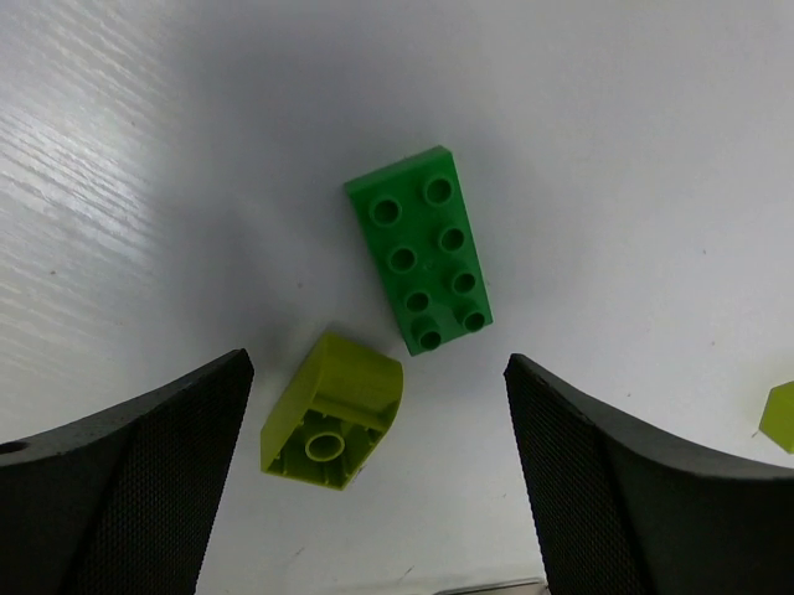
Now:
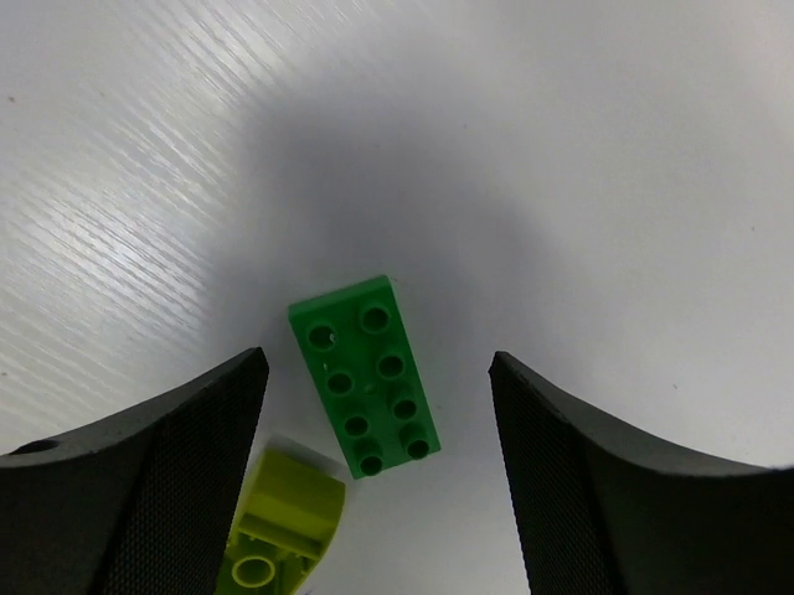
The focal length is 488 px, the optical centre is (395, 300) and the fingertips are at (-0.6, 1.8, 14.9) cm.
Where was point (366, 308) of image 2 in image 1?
[430, 179]
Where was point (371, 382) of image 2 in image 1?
[433, 256]
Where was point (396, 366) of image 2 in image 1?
[457, 239]
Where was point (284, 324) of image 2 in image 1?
[342, 201]
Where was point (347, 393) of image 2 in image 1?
[410, 269]
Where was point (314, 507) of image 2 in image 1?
[376, 384]
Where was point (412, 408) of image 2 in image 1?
[471, 281]
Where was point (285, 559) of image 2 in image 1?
[352, 434]
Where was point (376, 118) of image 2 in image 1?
out of view
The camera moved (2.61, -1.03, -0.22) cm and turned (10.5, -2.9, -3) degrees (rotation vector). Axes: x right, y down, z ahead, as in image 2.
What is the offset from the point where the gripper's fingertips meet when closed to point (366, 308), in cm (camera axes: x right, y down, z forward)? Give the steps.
In image 1: (430, 179)
Lens distortion: small
Corrected for the turn = (430, 179) rotated by (-10.5, 2.9, 3) degrees = (458, 273)
Parallax in x = 458 - 366 = 92 px
Pixels from centre = 458 - 395 = 63 px
Depth = (focal length · move right - pixels from centre · move ahead) / parallax = (488 · 2.61 - 63 · (-0.22)) / 92 = (1273.68 - (-13.86)) / 92 = 1287.54 / 92 = 14.0 cm
Right of the camera = (x - centre x) · depth / focal length = (366 - 395) · 14.0 / 488 = -0.8 cm
Down from the camera = (y - centre y) · depth / focal length = (308 - 300) · 14.0 / 488 = 0.2 cm
Offset = (right, down, depth) - fingertips = (-0.8, 0.2, 14.0) - (-0.6, 1.8, 14.9) = (-0.2, -1.6, -0.9) cm
Between the fingers? maybe
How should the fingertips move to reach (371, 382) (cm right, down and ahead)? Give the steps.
In image 1: (433, 256)
Lens distortion: small
Corrected for the turn = (433, 256) rotated by (-10.5, 2.9, 3) degrees = (458, 348)
Parallax in x = 458 - 371 = 87 px
Pixels from centre = 458 - 395 = 63 px
Depth = (focal length · move right - pixels from centre · move ahead) / parallax = (488 · 2.61 - 63 · (-0.22)) / 87 = (1273.68 - (-13.86)) / 87 = 1287.54 / 87 = 14.8 cm
Right of the camera = (x - centre x) · depth / focal length = (371 - 395) · 14.8 / 488 = -0.7 cm
Down from the camera = (y - centre y) · depth / focal length = (382 - 300) · 14.8 / 488 = 2.5 cm
Offset = (right, down, depth) - fingertips = (-0.7, 2.5, 14.8) - (-0.6, 1.8, 14.9) = (-0.1, 0.7, -0.1) cm
Between the fingers? yes
